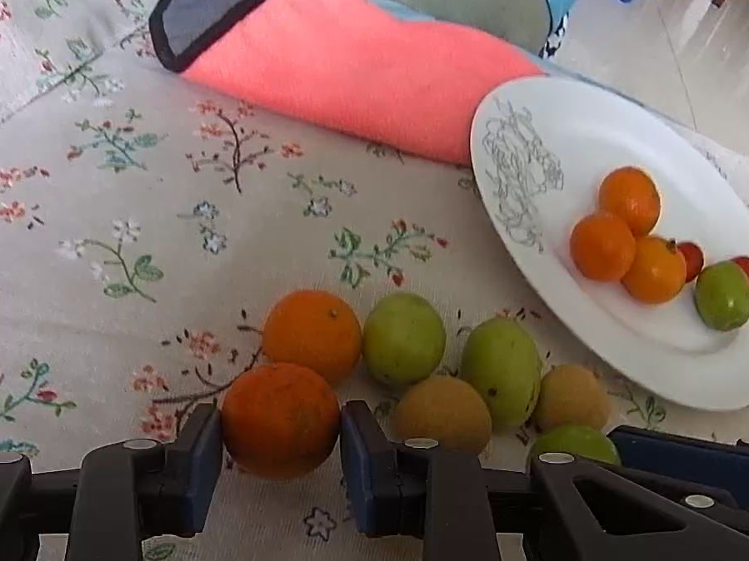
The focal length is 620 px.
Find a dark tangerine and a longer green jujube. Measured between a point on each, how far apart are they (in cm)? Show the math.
Dark tangerine: pixel (282, 419), depth ≈ 14.2 cm
Longer green jujube: pixel (502, 372), depth ≈ 19.1 cm
Difference across the image ≈ 7.1 cm
Depth difference = 19.1 − 14.2 = 4.9 cm
Straight-line distance = √(difference across the image² + depth difference²) = √(7.1² + 4.9²) = 8.6 cm
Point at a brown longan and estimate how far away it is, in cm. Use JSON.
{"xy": [441, 415], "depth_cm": 17.9}
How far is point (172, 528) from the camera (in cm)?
10.4
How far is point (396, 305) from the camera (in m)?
0.194
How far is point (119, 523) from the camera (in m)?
0.076
